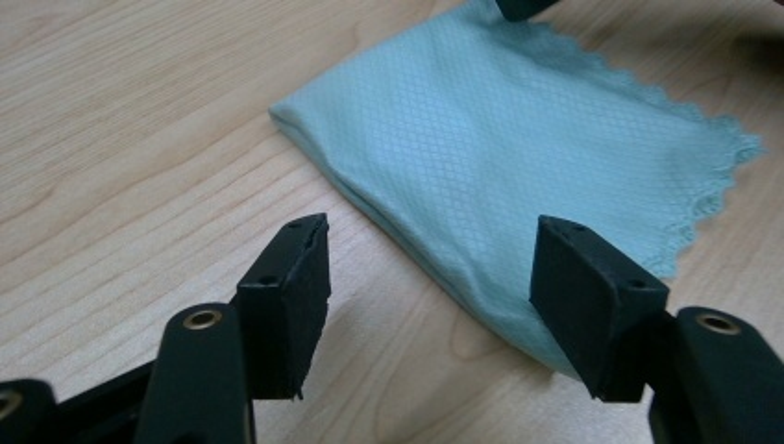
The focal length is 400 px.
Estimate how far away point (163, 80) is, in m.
0.16
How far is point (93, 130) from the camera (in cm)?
14.7
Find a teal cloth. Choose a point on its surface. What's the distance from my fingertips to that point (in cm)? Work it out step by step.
Where the fingertips would meet: pixel (426, 249), depth ≈ 11.4 cm
Teal cloth: pixel (474, 128), depth ≈ 14.4 cm
Forward = object depth - fingertip depth = 14.4 - 11.4 = 3.0 cm
Right of the fingertips ≈ 2.0 cm
Down from the fingertips ≈ -4.1 cm
Straight-line distance = √(forward² + right² + down²) = √(3.0² + 2.0² + (-4.1)²) = 5.5 cm
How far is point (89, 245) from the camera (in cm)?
12.4
